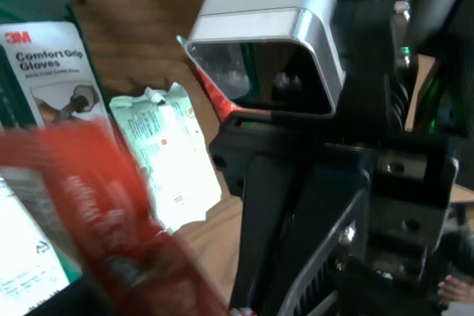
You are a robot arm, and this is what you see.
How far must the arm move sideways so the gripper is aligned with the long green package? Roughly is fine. 149 mm to the left, roughly.
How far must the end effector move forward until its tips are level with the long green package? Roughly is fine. Still 142 mm.
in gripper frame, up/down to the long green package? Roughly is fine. I'd say 28 mm up.
